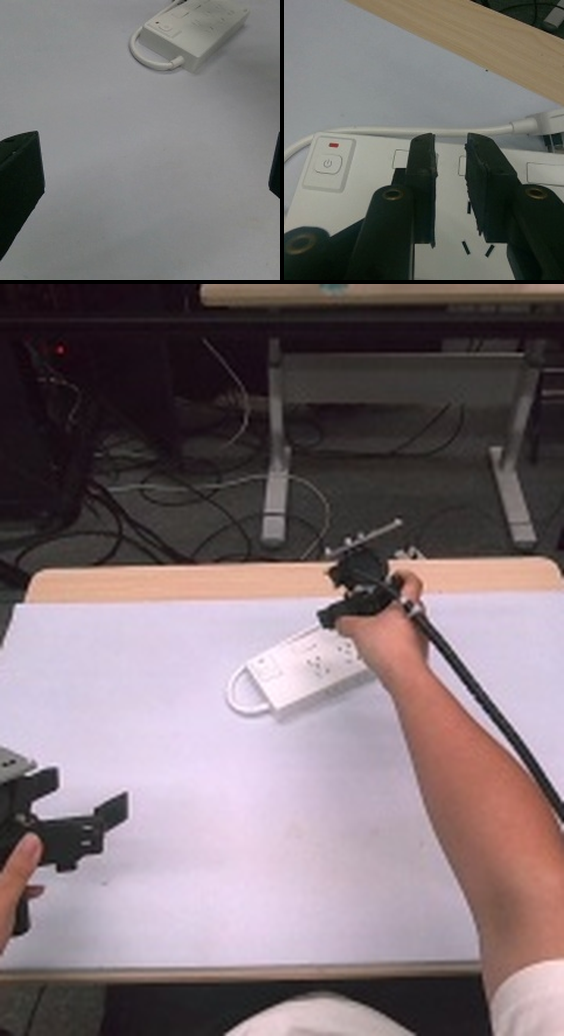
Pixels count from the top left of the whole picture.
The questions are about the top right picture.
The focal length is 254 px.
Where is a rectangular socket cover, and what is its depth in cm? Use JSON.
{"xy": [548, 174], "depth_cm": 16.1}
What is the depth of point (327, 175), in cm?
16.8
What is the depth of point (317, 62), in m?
0.246
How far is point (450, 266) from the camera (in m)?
0.141
